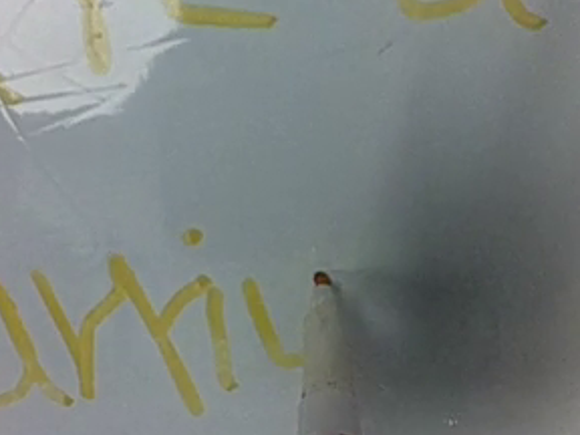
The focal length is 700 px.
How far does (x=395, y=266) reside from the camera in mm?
141

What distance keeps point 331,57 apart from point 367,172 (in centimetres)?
2.4

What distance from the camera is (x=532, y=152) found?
132 mm

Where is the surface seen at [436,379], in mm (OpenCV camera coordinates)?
(33, 37, 153)

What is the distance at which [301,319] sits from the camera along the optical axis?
0.146 meters

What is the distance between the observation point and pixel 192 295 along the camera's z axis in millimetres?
143

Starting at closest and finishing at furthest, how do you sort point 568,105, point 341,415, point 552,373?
point 341,415 < point 568,105 < point 552,373

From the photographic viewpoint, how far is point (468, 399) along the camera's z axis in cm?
15.6

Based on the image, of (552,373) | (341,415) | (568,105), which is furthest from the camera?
(552,373)

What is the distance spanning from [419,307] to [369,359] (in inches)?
0.66

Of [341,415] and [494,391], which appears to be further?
[494,391]

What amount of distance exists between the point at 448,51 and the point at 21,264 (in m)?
0.096

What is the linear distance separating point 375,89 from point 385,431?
0.271ft

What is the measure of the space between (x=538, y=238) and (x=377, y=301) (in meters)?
0.037

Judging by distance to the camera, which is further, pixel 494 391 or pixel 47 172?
pixel 494 391

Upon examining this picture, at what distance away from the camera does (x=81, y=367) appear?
150 millimetres

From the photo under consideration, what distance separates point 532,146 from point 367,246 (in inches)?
1.53

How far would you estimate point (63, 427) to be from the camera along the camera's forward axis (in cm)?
15.8

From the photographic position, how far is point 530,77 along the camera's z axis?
0.125 meters

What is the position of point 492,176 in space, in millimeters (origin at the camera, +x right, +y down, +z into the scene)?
(40, -8, 133)

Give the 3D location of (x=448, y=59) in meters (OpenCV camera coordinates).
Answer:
(0.029, -0.029, 0.123)

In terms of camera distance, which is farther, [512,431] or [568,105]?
[512,431]

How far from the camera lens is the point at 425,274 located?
0.142 metres
